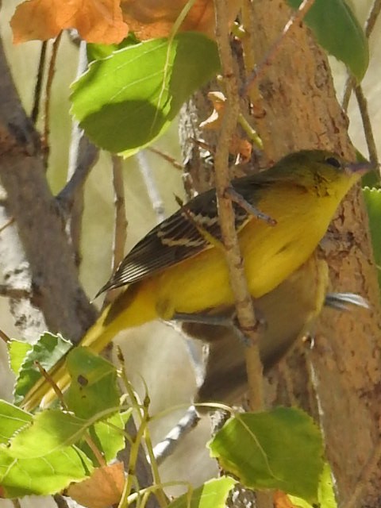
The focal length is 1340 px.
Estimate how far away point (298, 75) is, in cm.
60.2
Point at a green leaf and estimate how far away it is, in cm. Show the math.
Location: (141, 89)
Endpoints: (82, 127), (214, 43)
Size in pixels = sqrt((214 - 82)^2 + (127 - 43)^2) = 156 px
Physical size ≈ 5.9 cm
Distance = focal length * physical size / size in pixels = 1340 * 5.9 / 156 = 50.7 cm
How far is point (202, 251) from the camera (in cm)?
60.3
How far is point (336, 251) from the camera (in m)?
0.60
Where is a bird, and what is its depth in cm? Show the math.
Location: (201, 257)
Endpoints: (22, 405), (365, 162)
Size in pixels = sqrt((365 - 22)^2 + (405 - 162)^2) = 420 px
Physical size ≈ 19.1 cm
Distance = focal length * physical size / size in pixels = 1340 * 19.1 / 420 = 60.9 cm
